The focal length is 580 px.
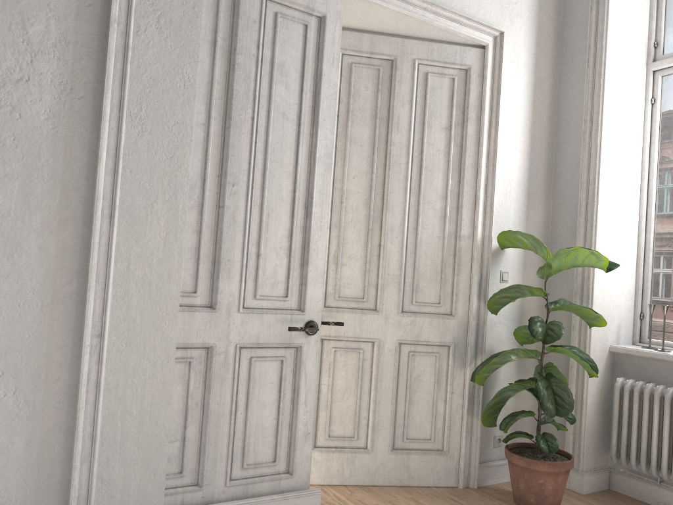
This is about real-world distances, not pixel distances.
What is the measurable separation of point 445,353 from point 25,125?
262 cm

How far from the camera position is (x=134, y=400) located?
8.57ft

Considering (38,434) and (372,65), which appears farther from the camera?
(372,65)

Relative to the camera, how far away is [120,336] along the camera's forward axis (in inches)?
101

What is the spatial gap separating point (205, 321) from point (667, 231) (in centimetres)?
309

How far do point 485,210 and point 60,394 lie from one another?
263cm

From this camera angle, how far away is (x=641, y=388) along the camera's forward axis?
3.57 m

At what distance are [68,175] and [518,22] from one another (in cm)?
302

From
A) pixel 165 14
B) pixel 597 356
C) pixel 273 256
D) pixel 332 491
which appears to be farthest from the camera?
pixel 597 356

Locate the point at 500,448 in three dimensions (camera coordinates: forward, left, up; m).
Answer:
(3.85, -1.08, -1.26)

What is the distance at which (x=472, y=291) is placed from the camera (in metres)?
3.69

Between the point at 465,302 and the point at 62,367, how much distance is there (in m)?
2.34

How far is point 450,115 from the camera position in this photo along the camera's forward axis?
3.74m

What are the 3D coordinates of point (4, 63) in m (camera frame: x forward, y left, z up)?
(2.34, 1.33, 0.78)

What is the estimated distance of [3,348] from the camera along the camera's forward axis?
234 cm

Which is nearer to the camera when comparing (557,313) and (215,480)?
(215,480)

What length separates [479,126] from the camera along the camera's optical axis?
3.74 metres

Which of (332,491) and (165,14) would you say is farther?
(332,491)

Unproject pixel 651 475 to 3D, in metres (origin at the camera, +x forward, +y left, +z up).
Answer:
(3.63, -1.96, -1.36)

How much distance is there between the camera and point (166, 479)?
107 inches

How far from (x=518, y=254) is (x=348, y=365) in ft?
4.53

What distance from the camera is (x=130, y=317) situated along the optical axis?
8.53 feet

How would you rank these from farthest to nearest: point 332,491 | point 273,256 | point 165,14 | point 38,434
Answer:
point 332,491
point 273,256
point 165,14
point 38,434
